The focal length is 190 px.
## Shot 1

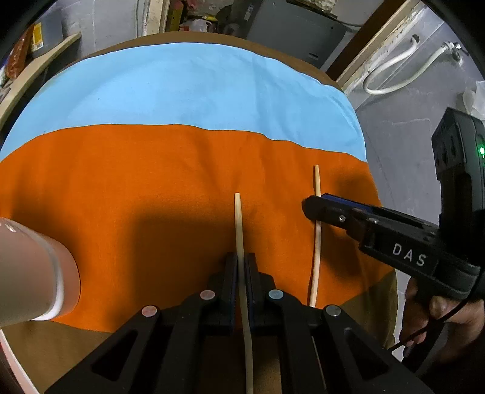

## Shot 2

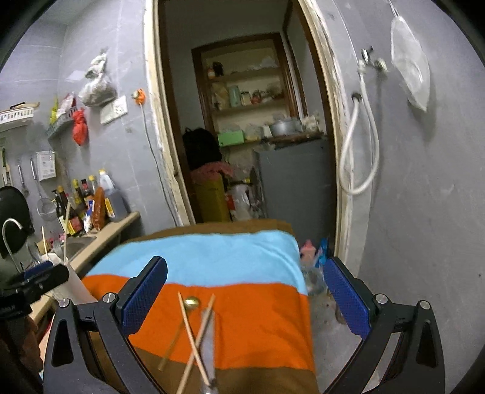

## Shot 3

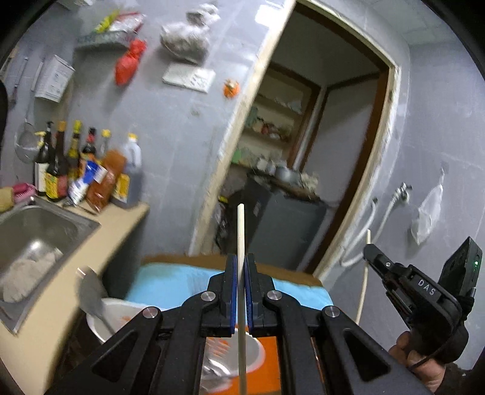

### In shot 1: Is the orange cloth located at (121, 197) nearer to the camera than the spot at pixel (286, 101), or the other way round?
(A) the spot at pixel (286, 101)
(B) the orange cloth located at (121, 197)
B

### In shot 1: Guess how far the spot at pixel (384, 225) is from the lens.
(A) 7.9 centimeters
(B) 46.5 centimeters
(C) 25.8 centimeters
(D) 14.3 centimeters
A

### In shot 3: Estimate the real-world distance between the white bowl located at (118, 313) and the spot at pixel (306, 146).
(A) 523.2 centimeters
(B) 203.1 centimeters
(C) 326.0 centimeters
B

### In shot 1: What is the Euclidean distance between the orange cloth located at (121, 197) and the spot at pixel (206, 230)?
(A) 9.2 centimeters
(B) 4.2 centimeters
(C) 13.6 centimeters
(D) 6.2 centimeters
D

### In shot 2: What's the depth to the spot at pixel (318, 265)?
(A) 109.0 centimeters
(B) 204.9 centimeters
A

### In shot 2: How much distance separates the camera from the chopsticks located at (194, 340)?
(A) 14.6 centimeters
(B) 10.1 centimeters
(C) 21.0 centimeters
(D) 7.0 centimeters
C

